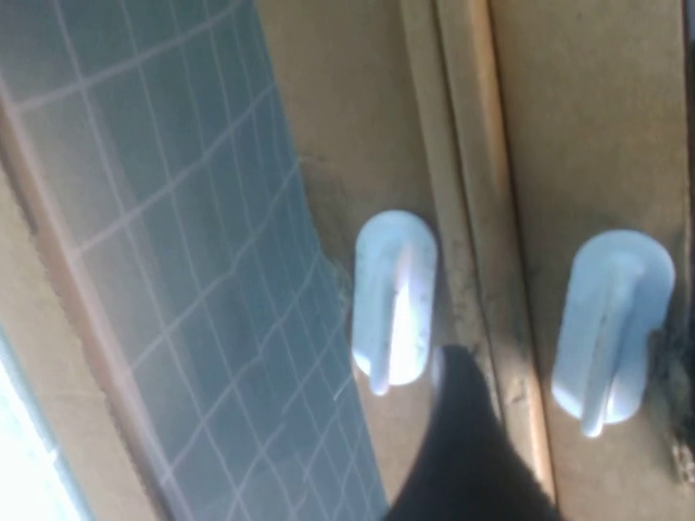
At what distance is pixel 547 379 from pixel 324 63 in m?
0.075

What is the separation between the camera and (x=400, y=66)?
0.113 meters

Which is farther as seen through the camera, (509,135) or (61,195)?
(61,195)

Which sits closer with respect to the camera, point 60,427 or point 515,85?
point 515,85

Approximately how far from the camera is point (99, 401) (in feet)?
0.606

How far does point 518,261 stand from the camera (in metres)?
0.122

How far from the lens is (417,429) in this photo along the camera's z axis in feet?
0.484

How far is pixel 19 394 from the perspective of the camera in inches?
7.53

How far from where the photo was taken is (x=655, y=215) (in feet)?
0.363

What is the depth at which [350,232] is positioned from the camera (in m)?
0.131

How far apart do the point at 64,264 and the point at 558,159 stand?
0.414 feet

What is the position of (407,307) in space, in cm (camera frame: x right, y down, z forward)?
(1.4, 0.8, 12.9)

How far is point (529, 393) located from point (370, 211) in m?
0.048

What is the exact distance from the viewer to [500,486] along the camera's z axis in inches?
2.77

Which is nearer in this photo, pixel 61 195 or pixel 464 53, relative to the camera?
pixel 464 53

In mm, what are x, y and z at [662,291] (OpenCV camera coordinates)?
(56, 4, 114)

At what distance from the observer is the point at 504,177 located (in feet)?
0.380

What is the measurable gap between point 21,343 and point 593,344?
149 mm

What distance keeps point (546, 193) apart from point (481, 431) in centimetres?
5.0

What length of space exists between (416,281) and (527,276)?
0.068 ft

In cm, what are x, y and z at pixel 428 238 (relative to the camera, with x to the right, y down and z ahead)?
(1.7, -0.6, 12.4)
